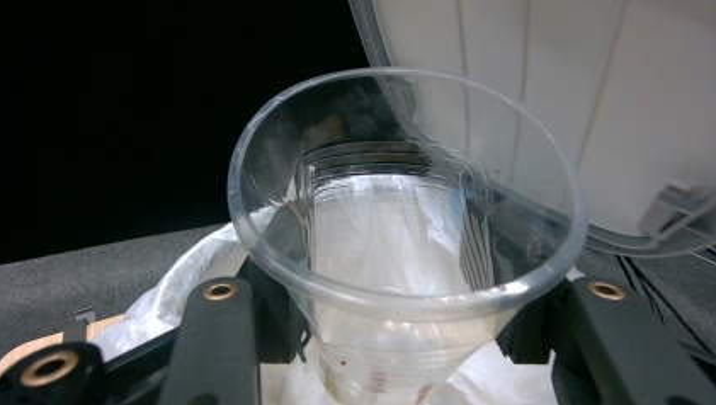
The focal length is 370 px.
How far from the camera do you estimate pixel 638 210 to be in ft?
0.540

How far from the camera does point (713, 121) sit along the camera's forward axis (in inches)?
4.83

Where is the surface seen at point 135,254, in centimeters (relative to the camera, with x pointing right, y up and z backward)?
(-77.7, -18.1, -127.5)

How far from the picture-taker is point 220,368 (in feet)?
0.173

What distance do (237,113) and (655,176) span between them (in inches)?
37.83

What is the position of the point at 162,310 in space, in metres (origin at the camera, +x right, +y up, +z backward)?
(-0.086, -0.048, -0.161)

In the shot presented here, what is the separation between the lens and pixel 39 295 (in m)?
1.124

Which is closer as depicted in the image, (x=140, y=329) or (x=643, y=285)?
(x=140, y=329)

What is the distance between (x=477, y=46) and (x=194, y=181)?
1030 mm

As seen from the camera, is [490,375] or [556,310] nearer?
[556,310]

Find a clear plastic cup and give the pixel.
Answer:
(405, 222)

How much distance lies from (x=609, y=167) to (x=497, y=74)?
0.219ft

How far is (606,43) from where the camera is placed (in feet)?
0.439

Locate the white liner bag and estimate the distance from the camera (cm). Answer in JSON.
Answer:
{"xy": [169, 312], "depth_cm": 16.2}

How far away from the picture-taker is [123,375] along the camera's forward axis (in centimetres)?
6.2

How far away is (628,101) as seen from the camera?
0.140m

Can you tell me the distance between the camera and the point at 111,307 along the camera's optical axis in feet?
3.650

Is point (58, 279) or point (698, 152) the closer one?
point (698, 152)

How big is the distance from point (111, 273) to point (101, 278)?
0.031 metres
